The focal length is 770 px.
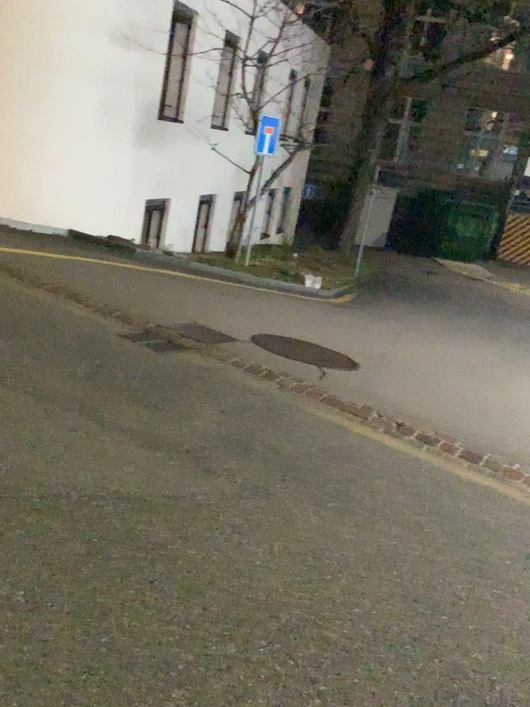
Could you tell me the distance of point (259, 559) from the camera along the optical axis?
318 cm

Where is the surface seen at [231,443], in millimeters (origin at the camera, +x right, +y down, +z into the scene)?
(-192, 507, 4309)

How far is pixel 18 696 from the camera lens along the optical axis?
2.15m

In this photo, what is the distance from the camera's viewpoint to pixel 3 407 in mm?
4020

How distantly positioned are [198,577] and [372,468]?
1792 millimetres

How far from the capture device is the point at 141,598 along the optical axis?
2722 millimetres

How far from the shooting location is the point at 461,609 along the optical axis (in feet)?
10.4

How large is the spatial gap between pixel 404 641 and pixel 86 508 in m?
1.39

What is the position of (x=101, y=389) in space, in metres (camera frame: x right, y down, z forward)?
(-1.00, 0.22, 4.64)

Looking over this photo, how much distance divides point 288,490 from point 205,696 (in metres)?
1.64

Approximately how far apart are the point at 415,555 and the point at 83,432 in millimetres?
1766

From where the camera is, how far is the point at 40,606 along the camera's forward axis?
8.34 feet

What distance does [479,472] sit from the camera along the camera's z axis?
4.84 metres

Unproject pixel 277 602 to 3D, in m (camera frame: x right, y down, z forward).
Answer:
(0.05, 0.94, 2.90)

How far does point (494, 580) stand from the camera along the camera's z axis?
348 centimetres

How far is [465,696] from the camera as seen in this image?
2.63 m
